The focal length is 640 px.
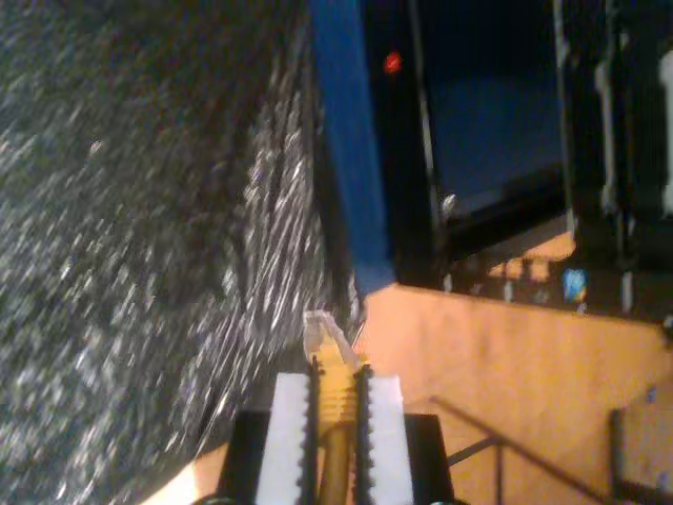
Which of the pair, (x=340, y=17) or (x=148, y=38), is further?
(x=340, y=17)

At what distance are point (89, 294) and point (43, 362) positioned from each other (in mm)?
31

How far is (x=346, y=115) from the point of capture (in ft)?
1.154

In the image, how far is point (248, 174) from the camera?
0.313 m

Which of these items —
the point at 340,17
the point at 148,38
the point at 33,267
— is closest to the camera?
the point at 33,267

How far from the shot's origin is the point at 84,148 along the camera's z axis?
0.260m

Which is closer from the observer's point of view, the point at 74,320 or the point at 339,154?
the point at 74,320

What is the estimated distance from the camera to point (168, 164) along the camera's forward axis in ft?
0.935

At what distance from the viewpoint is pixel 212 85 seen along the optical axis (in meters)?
0.298

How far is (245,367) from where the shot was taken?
12.64 inches

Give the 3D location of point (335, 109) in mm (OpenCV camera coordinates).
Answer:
(-4, -76, 347)

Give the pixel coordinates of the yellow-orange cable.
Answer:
[334,395]

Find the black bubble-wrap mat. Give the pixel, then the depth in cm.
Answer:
[137, 231], 27.6 cm

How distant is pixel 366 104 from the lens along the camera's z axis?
360mm

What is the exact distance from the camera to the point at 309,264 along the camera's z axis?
34.4 centimetres

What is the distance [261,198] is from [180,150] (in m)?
0.048

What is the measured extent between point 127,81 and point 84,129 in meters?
0.028

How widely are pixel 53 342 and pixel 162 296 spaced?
0.159 ft

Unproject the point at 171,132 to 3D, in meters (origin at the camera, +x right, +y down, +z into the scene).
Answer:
(-0.076, -0.052, 0.286)
